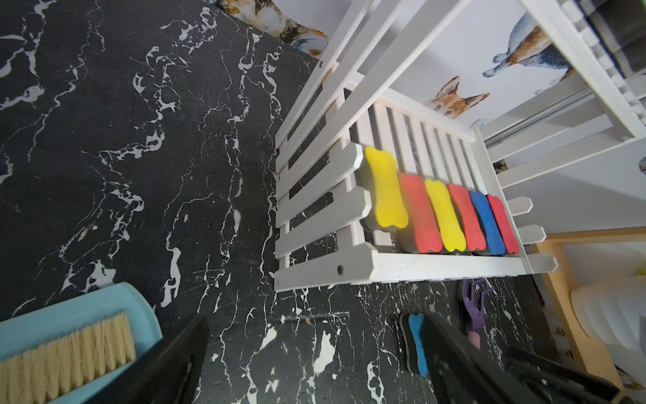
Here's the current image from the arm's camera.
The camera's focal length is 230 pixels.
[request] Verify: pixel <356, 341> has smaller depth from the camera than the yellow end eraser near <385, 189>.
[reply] no
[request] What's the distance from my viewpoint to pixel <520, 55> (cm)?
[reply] 51.0
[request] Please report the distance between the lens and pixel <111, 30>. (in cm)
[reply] 27.9
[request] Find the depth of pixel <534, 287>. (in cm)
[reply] 58.2
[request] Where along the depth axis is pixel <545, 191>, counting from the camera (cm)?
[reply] 63.6
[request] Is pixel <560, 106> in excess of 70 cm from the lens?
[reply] no
